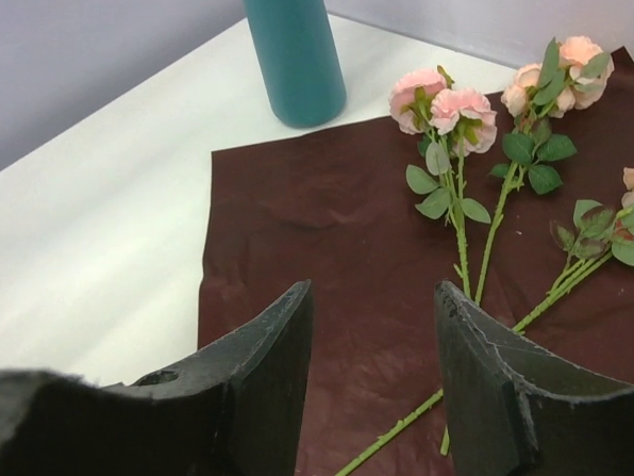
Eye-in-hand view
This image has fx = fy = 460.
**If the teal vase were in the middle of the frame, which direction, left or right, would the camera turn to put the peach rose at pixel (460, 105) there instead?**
right

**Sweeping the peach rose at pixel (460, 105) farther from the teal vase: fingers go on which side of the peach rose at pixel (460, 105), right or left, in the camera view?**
left

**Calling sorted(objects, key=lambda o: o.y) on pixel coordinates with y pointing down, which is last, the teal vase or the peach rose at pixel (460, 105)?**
the peach rose

